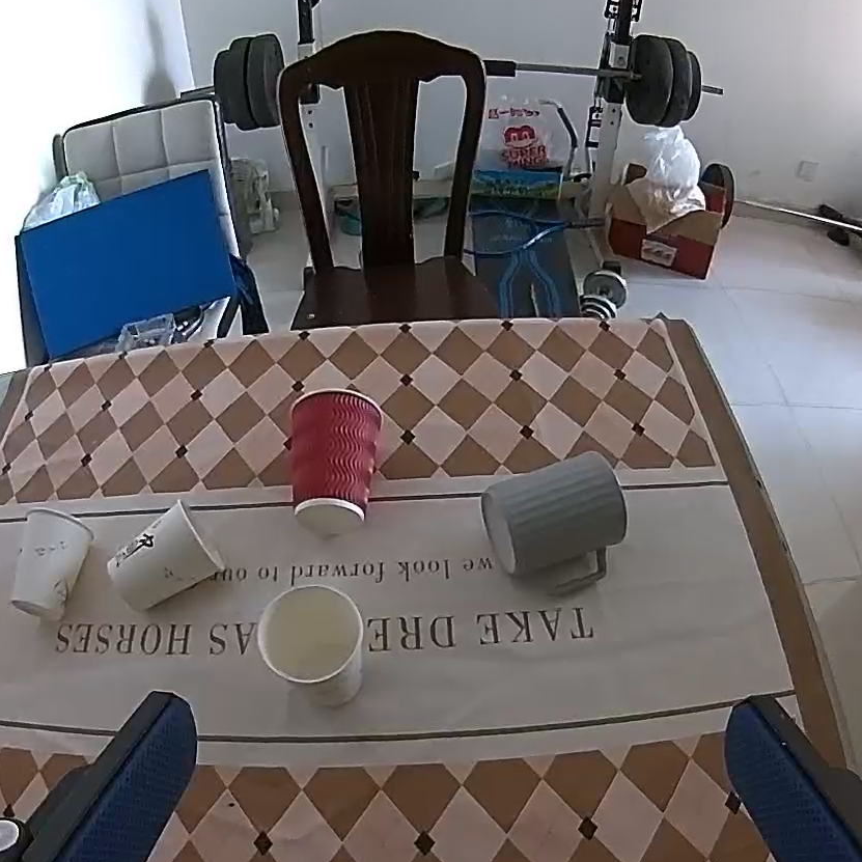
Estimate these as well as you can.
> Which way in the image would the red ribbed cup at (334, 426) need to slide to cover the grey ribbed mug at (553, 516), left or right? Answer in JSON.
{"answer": "right"}
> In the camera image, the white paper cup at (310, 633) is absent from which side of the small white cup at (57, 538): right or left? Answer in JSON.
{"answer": "left"}
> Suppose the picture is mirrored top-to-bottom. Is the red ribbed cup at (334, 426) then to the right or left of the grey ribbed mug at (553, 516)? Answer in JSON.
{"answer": "left"}
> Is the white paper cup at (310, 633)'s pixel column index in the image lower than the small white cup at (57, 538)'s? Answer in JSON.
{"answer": "no"}
